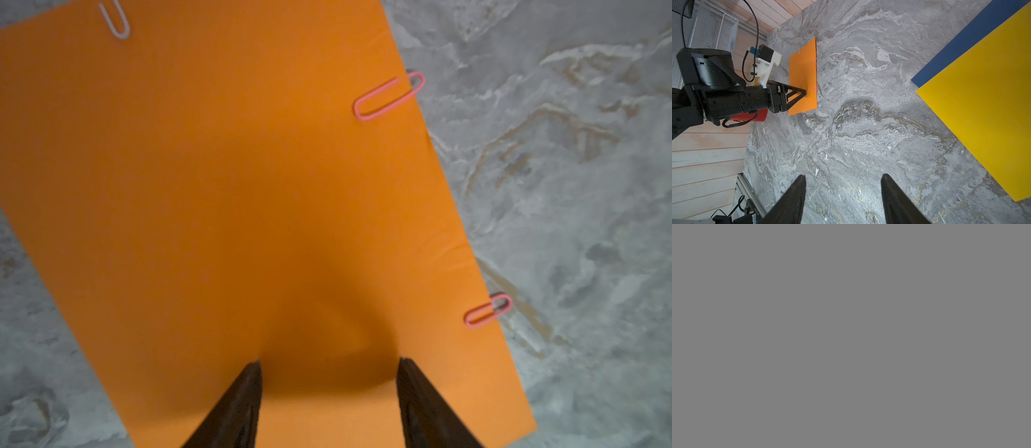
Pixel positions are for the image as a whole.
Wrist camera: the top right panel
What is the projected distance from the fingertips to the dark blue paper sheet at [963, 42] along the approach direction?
Approx. 136 mm.
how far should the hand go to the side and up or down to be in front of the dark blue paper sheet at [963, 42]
Right by 166 mm, then up by 89 mm.
